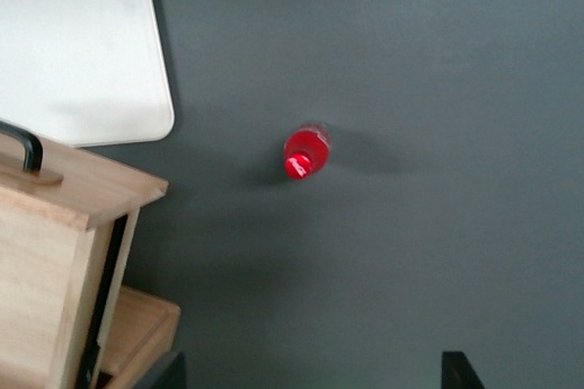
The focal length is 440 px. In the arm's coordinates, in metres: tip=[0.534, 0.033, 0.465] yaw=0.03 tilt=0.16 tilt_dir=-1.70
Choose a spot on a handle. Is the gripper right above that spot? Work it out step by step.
Handle: pixel (32, 144)
Where the gripper would land: (339, 152)
Gap right in the picture: about -0.254 m
Gap up in the picture: about 0.051 m
Picture right, in the arm's axes = (cos(yaw), sin(yaw)) = (cos(0.03), sin(0.03)) = (1.000, 0.030)
Picture up, in the arm's axes = (-sin(yaw), cos(yaw)) = (-0.030, 1.000)
Move = gap right * picture right + gap up * picture up = -0.254 * (1.000, 0.030) + 0.051 * (-0.030, 1.000) = (-0.256, 0.043) m
Target = tip + move = (0.534, 0.033) + (-0.256, 0.043) = (0.278, 0.076) m
Distance to move = sqrt((-0.256)^2 + 0.043^2) = 0.260 m
Lined up (within 0.02 m)? 0.260 >= 0.02, so no
